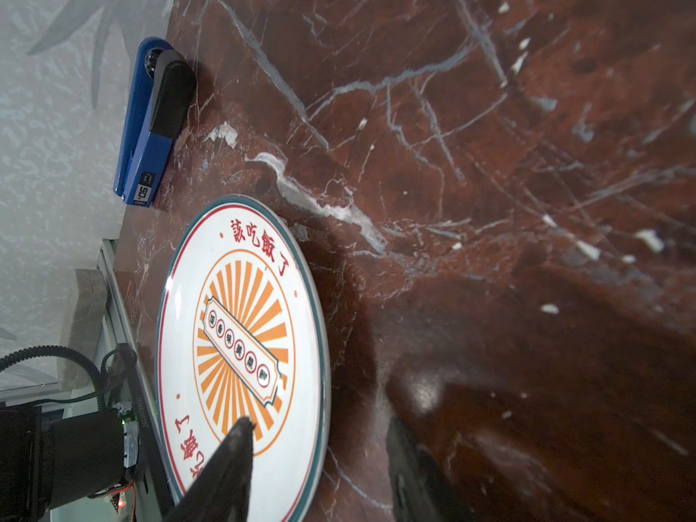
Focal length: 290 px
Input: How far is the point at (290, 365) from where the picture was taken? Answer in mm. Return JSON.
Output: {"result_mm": 144}
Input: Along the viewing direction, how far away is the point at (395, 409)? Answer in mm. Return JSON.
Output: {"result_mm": 114}
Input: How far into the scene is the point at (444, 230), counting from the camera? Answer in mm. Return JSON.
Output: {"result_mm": 110}
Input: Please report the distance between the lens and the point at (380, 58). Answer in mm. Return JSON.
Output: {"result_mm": 134}
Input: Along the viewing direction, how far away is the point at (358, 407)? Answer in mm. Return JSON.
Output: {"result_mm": 124}
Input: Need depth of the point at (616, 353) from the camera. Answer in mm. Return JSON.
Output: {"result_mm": 81}
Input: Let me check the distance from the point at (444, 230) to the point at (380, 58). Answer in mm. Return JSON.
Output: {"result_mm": 80}
